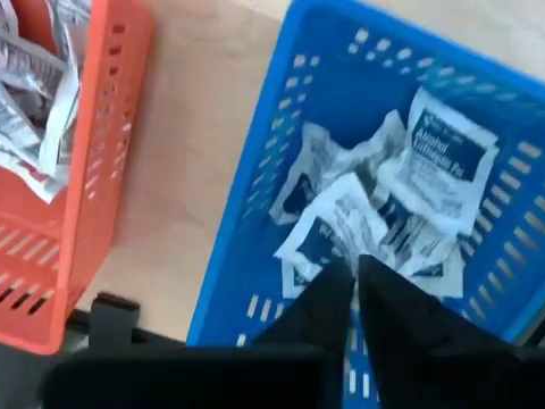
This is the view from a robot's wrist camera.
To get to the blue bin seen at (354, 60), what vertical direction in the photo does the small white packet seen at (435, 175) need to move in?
Up.
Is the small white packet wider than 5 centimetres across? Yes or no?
No.
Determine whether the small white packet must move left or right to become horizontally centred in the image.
Left.
